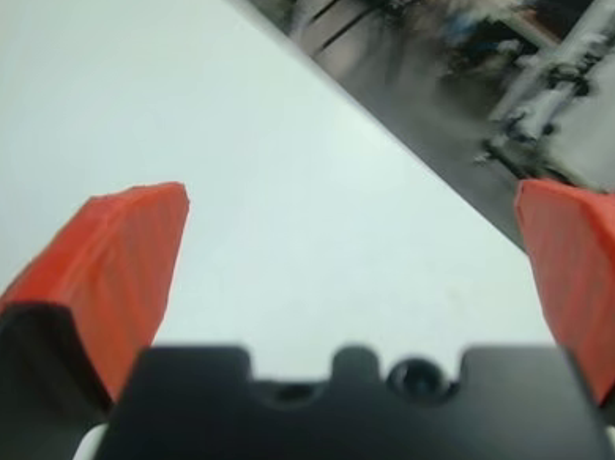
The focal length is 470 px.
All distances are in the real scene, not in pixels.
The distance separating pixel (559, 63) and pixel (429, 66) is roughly 128cm.
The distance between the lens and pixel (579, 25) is 269cm.
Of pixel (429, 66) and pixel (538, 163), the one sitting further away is pixel (429, 66).
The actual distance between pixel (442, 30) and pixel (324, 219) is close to 362cm.
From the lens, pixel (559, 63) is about 245cm away.
